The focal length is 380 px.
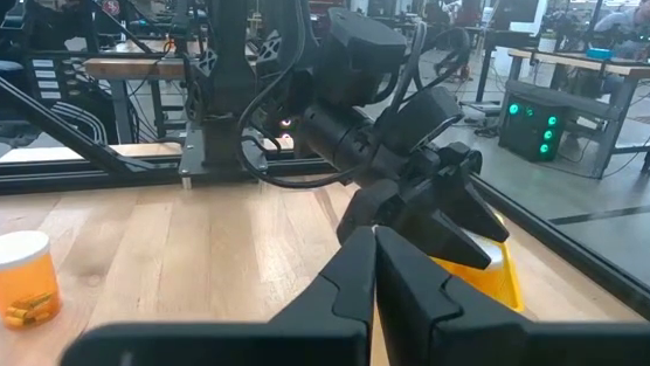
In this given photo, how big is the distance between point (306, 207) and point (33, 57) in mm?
1445

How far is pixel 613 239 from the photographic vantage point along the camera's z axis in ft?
7.112

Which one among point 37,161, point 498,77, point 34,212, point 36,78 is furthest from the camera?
point 498,77

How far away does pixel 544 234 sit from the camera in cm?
44.6

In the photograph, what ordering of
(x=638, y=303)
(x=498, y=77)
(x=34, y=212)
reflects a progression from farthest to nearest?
1. (x=498, y=77)
2. (x=34, y=212)
3. (x=638, y=303)

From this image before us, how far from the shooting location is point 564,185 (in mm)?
2880

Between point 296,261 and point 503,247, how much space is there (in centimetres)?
20.4

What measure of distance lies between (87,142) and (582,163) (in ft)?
12.703

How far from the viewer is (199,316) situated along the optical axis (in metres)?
0.324

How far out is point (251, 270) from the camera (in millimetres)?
382

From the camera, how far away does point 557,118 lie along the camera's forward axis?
10.496 ft

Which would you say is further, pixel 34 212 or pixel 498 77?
pixel 498 77

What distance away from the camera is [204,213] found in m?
0.484

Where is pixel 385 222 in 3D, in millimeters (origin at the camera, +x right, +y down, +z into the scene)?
(43, 28, 266)

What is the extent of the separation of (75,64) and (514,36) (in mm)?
3769

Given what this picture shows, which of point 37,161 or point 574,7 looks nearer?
point 37,161

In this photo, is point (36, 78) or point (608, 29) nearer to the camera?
point (36, 78)

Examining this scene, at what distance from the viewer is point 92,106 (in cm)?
153.3

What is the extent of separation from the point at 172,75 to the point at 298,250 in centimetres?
132.8

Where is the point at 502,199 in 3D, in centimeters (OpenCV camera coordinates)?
(25.3, 2.3, 52.1)

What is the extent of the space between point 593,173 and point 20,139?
4.108 meters

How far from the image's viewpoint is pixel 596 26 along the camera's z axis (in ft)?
10.744

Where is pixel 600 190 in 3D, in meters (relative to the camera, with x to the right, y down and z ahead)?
(2.161, 0.056, 2.811)
